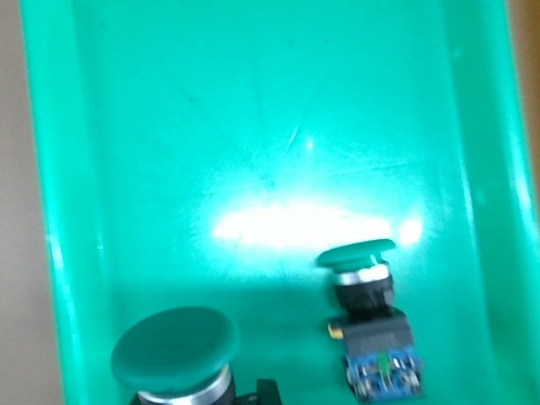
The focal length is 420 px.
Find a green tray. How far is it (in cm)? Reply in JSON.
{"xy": [228, 136], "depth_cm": 24.4}
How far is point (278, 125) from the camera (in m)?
0.240
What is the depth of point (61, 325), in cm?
22.6
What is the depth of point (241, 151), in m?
0.243
